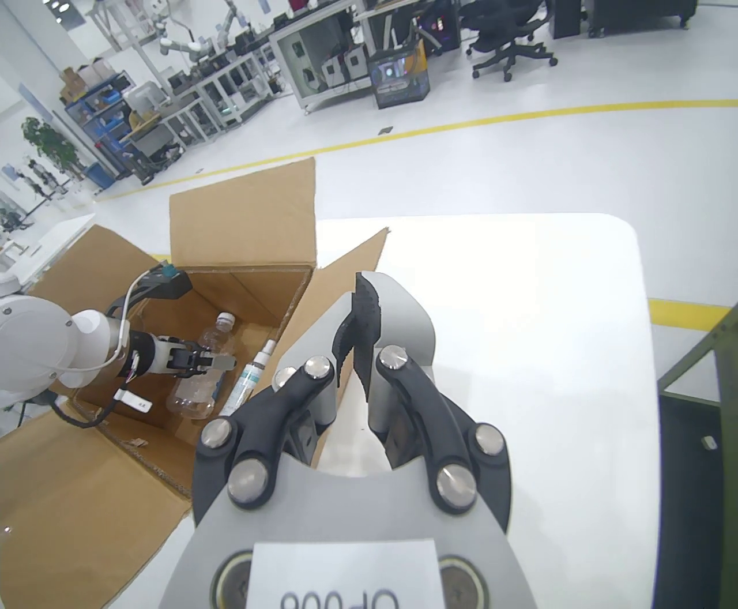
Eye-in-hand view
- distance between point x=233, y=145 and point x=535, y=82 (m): 3.59
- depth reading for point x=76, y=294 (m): 0.37
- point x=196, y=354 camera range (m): 0.37
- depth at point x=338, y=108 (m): 3.16
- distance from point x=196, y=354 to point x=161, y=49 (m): 5.64
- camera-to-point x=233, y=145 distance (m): 3.76
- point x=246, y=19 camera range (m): 3.85
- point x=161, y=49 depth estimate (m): 3.73
